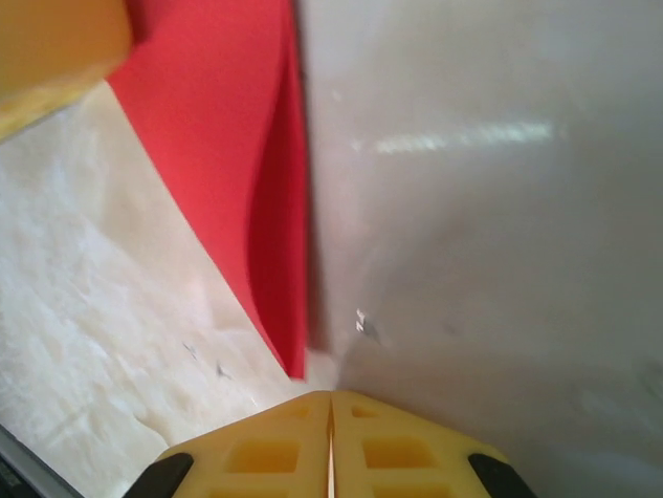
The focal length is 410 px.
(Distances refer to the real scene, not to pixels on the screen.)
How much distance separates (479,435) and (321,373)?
35 millimetres

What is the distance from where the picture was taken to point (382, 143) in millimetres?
70

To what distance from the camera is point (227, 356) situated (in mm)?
112

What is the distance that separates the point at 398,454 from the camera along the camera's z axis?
7.1cm

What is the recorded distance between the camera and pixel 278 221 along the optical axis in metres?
0.085

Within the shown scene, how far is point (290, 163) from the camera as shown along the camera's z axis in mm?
79

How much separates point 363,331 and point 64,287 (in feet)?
0.475

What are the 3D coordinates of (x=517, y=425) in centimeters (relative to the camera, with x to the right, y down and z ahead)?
(3.1, 2.9, 6.8)

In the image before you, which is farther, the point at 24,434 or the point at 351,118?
the point at 24,434

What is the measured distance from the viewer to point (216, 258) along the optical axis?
0.332ft

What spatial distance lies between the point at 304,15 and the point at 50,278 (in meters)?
0.163

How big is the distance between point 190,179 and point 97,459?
0.586 feet

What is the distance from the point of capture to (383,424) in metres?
0.072

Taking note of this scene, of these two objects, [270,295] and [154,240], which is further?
[154,240]

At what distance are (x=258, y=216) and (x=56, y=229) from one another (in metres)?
0.115

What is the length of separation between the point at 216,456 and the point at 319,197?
4.8 cm

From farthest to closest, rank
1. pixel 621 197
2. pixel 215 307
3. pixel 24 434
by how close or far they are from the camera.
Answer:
pixel 24 434
pixel 215 307
pixel 621 197

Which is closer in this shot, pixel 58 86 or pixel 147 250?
pixel 58 86

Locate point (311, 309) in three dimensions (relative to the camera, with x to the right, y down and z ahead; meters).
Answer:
(-0.004, 0.013, 0.089)

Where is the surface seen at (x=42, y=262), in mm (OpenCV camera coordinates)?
(-124, 6, 175)

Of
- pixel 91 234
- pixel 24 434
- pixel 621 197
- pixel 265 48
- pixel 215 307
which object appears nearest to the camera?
pixel 621 197

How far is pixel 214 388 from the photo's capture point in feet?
0.396

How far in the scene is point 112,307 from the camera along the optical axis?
0.480ft
